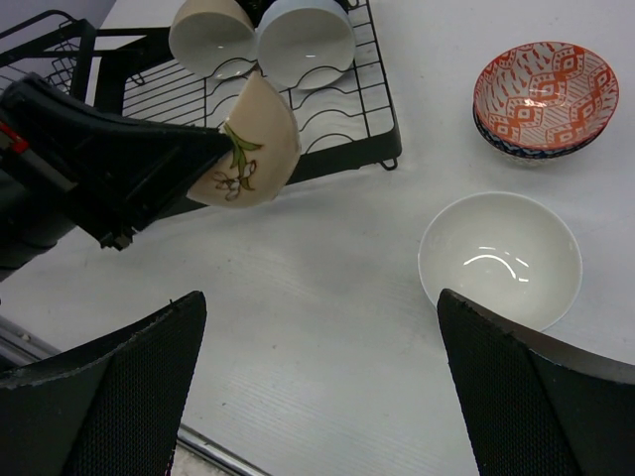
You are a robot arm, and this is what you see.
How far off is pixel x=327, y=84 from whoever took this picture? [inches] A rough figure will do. 20
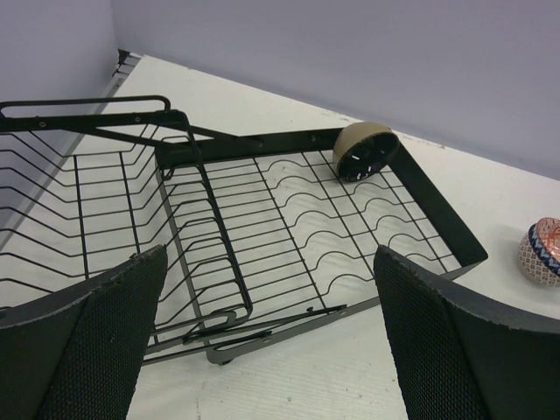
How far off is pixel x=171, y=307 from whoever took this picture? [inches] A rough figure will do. 16
